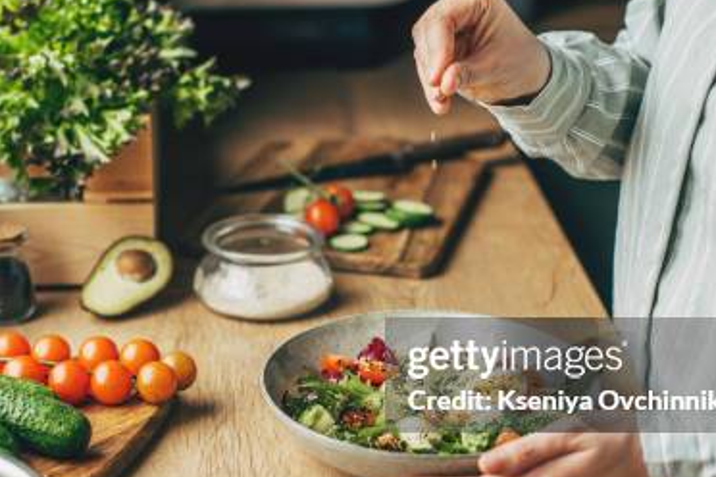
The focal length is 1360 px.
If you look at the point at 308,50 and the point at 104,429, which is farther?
the point at 308,50

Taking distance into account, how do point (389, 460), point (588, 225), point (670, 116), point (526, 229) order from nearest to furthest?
point (389, 460) → point (670, 116) → point (526, 229) → point (588, 225)

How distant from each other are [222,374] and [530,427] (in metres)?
0.37

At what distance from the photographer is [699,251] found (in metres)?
1.40

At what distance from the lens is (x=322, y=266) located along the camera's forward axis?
1.68m

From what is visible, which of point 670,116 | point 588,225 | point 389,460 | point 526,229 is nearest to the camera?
point 389,460

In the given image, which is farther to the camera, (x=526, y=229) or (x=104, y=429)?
(x=526, y=229)

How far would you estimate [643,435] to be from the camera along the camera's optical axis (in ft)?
4.04

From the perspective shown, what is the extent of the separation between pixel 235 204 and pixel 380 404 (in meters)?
0.71

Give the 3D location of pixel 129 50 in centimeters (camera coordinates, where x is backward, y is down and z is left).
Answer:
(-167, -23, 28)

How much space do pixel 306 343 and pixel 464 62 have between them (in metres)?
0.35

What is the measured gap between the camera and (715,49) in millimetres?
1410

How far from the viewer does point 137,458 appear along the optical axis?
1325 millimetres

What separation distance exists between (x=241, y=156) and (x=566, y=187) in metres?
0.62

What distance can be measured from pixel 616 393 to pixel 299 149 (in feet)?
2.96

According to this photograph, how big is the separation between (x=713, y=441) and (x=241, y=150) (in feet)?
3.94

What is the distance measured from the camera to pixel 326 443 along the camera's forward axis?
4.06 ft

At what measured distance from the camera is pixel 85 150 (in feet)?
5.25

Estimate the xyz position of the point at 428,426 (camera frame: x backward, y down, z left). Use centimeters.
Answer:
(-130, 18, -7)

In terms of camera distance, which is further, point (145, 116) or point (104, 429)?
point (145, 116)

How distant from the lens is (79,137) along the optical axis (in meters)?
1.60

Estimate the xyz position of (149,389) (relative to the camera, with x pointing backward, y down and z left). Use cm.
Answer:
(-137, 15, 21)

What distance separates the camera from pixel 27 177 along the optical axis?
1.64 meters
